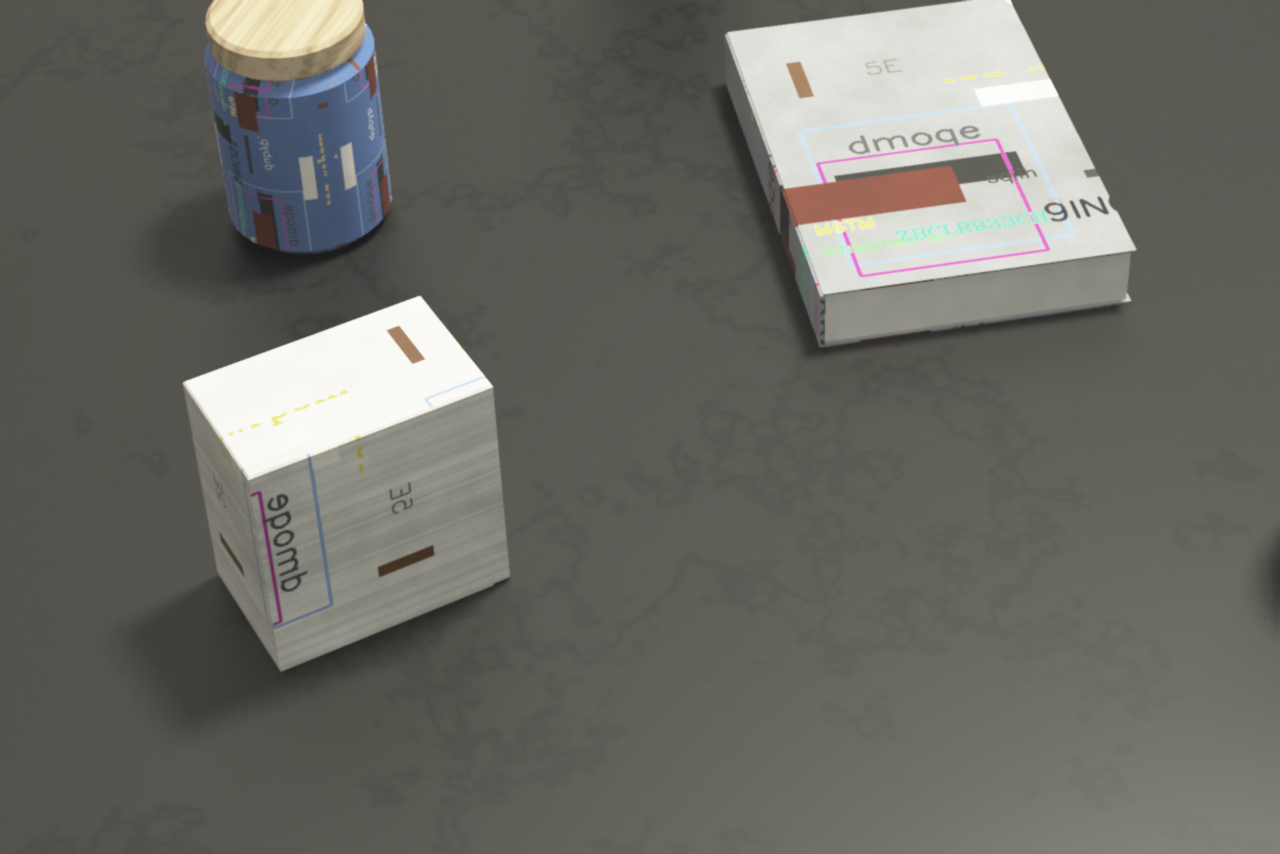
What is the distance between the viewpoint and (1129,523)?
1.103 metres

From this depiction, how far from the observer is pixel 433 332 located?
1.049m

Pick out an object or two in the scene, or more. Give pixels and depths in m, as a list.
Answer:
- box [350,480]: 1.018 m
- jar [298,121]: 1.192 m

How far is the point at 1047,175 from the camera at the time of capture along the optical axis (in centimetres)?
122.4

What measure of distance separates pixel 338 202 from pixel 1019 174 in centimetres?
29.2

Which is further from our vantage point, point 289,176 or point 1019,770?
point 289,176

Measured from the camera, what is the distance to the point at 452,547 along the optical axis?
3.493ft

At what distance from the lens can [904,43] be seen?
4.270 feet

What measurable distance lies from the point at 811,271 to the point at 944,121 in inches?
4.70

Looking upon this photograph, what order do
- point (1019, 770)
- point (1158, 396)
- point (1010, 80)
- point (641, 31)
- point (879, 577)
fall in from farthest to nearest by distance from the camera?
point (641, 31) > point (1010, 80) > point (1158, 396) > point (879, 577) > point (1019, 770)

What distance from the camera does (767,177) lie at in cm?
125.5

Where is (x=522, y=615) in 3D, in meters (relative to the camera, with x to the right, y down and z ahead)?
(-0.044, 0.071, 1.077)

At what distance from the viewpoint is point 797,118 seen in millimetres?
1261

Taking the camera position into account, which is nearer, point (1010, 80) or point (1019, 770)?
point (1019, 770)

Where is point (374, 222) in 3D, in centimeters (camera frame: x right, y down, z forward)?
(-11.6, -8.9, 124.7)

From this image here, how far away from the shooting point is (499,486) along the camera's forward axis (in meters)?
1.058

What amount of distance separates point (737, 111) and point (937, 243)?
158mm

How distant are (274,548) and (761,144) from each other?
1.131 ft
